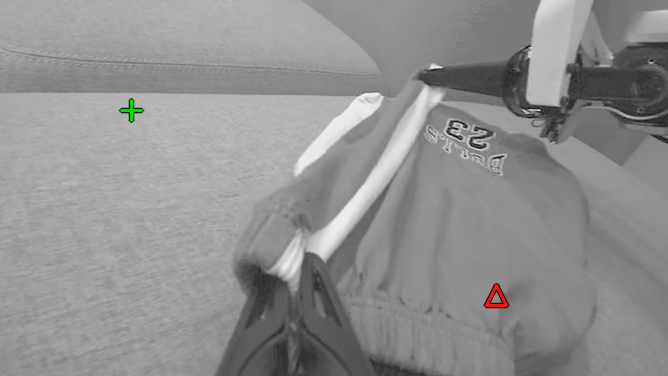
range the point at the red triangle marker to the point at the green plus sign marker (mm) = 220
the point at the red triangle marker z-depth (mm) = 154
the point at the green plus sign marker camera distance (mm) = 241
